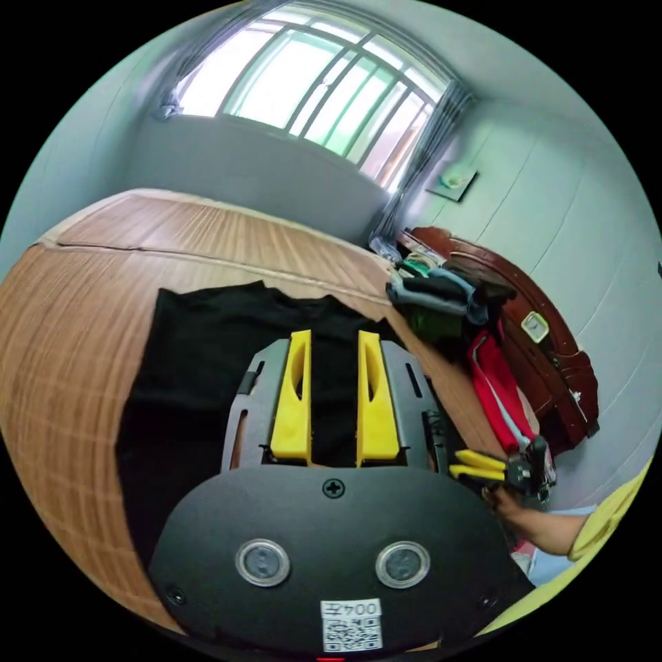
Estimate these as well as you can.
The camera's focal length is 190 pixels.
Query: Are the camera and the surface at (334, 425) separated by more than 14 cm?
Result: Yes.
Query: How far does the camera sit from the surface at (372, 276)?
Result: Roughly 109.5 cm from the viewpoint.
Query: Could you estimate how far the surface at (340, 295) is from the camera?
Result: 69.5 cm or so.
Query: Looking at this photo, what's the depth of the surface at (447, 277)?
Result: That's 80.0 cm.
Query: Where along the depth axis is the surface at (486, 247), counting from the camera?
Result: The surface at (486, 247) sits about 127.5 cm away.
